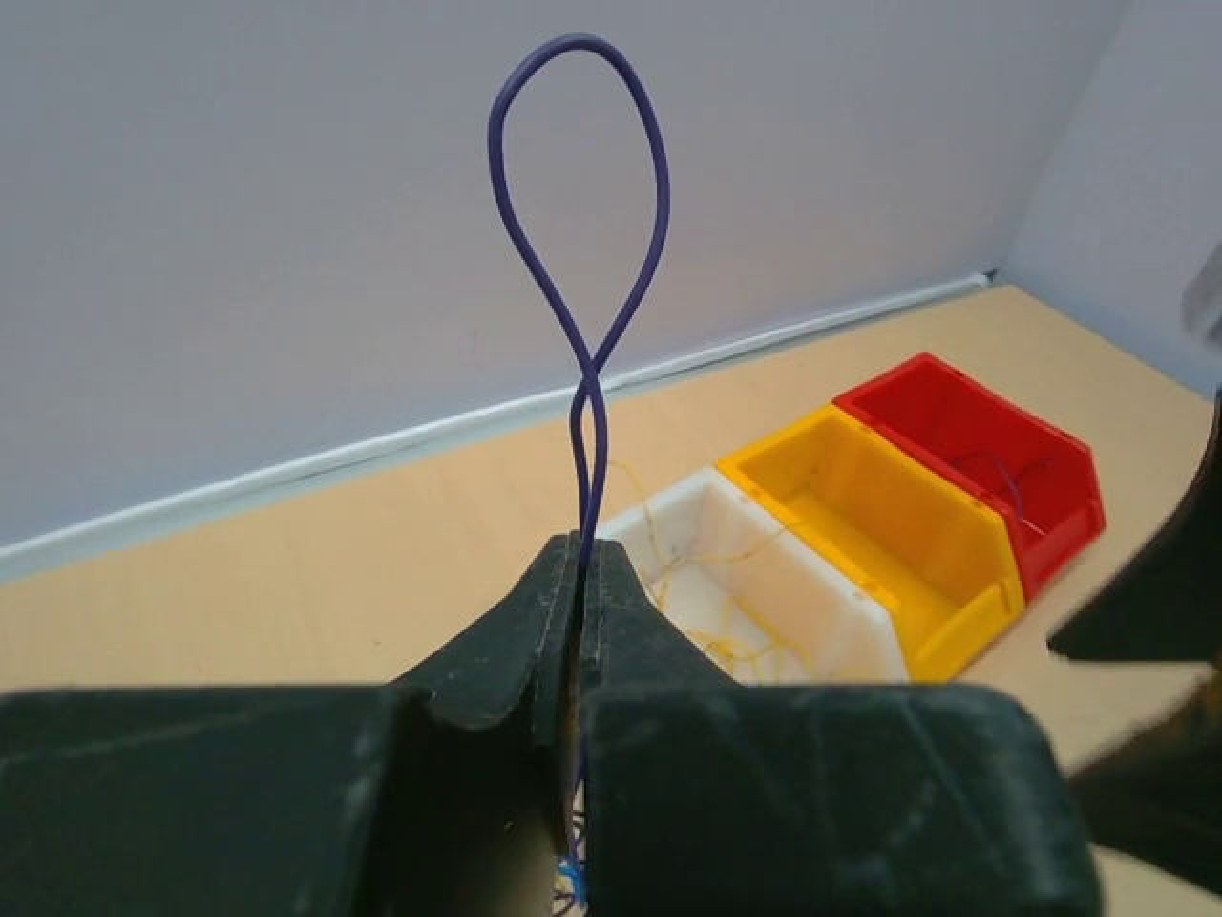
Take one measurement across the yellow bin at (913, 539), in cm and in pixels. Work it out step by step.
Actual size ~ 18.0 cm
Edges: (796, 424), (994, 637)
Size in the image = sqrt((994 - 796)**2 + (637 - 424)**2) = 291 px
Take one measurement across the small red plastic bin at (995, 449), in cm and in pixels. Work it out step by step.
Actual size ~ 17.8 cm
Edges: (902, 366), (1082, 548)
Size in the image = sqrt((1082 - 902)**2 + (548 - 366)**2) = 256 px
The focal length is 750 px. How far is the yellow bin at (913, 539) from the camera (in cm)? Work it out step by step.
Depth = focal length * actual size / size in the image = 750 * 18.0 / 291 = 46.4 cm
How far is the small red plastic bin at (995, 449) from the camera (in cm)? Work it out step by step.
Depth = focal length * actual size / size in the image = 750 * 17.8 / 256 = 52.1 cm
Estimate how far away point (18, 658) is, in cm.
42.1
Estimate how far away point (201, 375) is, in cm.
47.8
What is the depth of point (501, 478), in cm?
55.8
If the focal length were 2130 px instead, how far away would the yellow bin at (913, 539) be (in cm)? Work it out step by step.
Depth = focal length * actual size / size in the image = 2130 * 18.0 / 291 = 131.8 cm
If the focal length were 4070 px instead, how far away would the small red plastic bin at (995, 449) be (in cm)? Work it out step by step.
Depth = focal length * actual size / size in the image = 4070 * 17.8 / 256 = 283.0 cm
